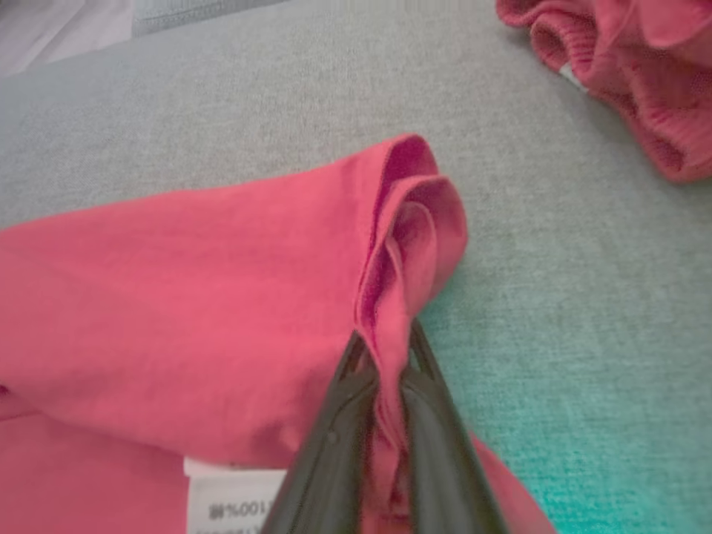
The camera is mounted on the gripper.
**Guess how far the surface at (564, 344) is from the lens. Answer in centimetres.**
Roughly 9.5 centimetres.

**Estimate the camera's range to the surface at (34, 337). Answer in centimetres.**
About 10.8 centimetres.

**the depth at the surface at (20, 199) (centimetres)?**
Approximately 17.5 centimetres.

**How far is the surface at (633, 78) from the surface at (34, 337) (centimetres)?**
That's roughly 19.4 centimetres.

